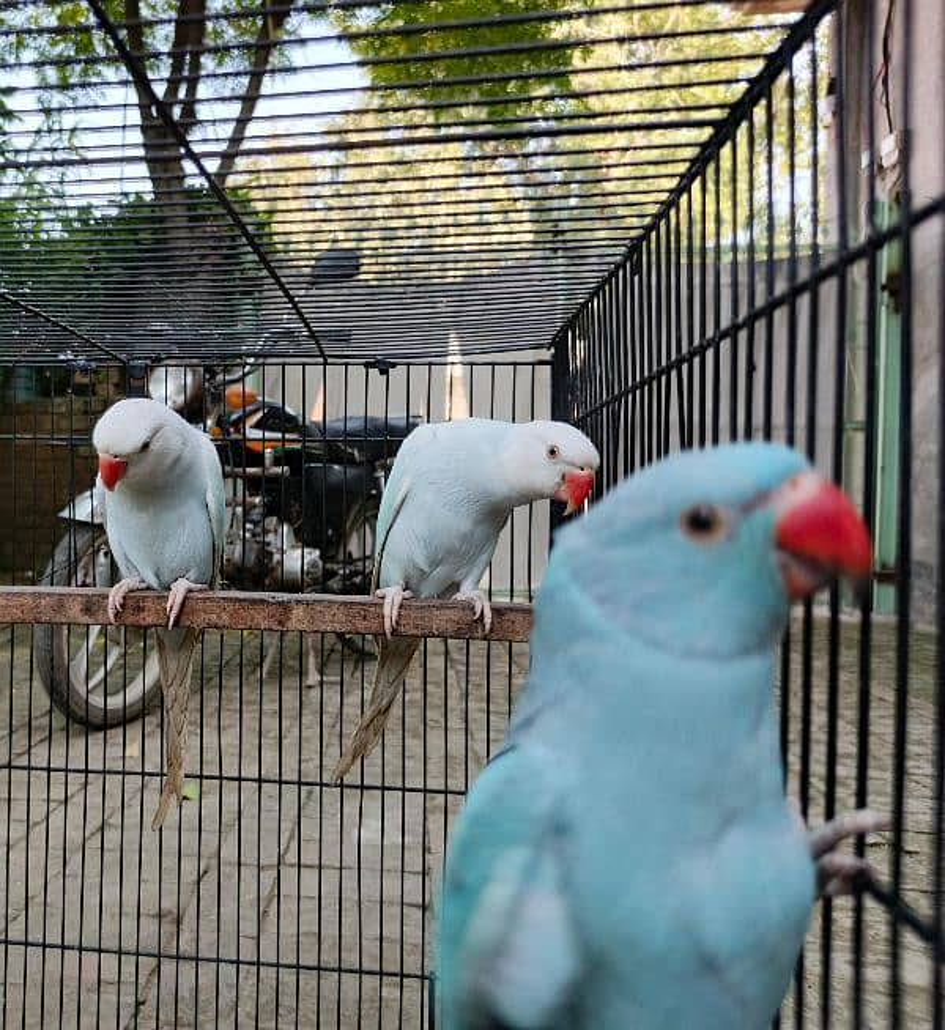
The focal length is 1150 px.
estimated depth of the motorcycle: 370 centimeters
